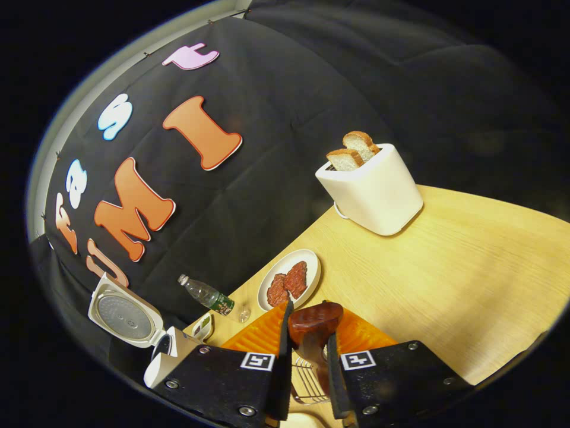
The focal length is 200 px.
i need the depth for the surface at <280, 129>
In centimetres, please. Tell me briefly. The depth of the surface at <280, 129> is 58.1 cm.
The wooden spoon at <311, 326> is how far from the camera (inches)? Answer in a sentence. Looking through the camera, the wooden spoon at <311, 326> is about 3.3 in away.
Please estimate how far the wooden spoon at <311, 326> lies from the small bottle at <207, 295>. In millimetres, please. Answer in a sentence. distance from the wooden spoon at <311, 326> to the small bottle at <207, 295> is roughly 438 mm
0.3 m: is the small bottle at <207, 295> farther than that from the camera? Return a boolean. True
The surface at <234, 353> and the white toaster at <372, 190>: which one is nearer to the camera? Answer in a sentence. Depth-wise, of the surface at <234, 353> and the white toaster at <372, 190>, the nearer is the surface at <234, 353>.
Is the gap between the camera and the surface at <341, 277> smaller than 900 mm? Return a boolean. True
